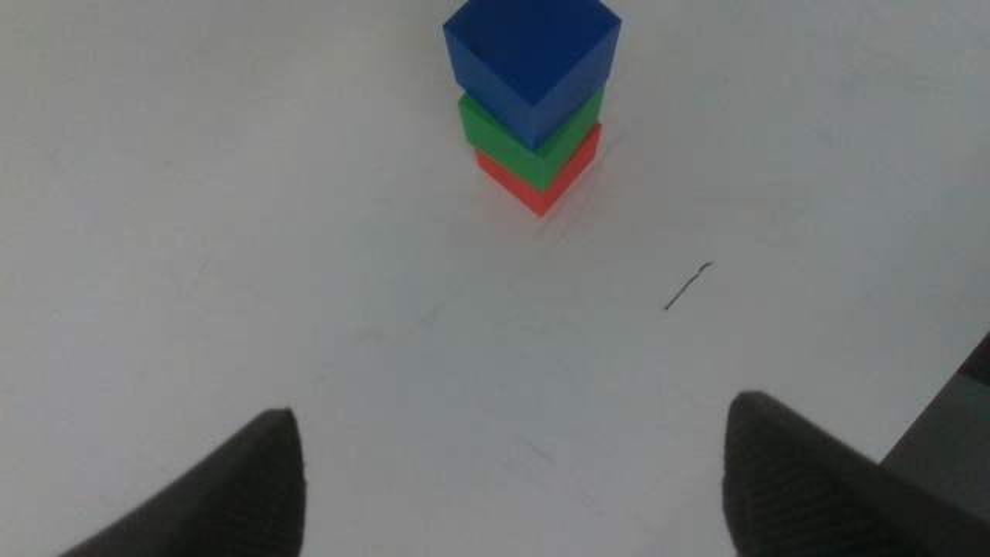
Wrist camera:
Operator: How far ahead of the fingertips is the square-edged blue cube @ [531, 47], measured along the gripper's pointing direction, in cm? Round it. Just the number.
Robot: 19
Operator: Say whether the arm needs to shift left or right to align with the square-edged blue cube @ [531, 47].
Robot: right
